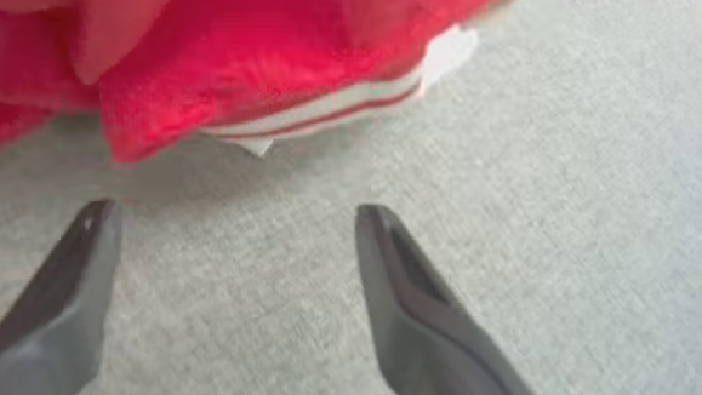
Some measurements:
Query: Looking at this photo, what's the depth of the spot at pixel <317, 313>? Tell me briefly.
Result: 14.6 centimetres from the camera.
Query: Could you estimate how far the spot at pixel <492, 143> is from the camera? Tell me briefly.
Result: Somewhere near 23.1 centimetres.
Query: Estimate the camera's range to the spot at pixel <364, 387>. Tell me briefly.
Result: Looks like 14.2 centimetres.
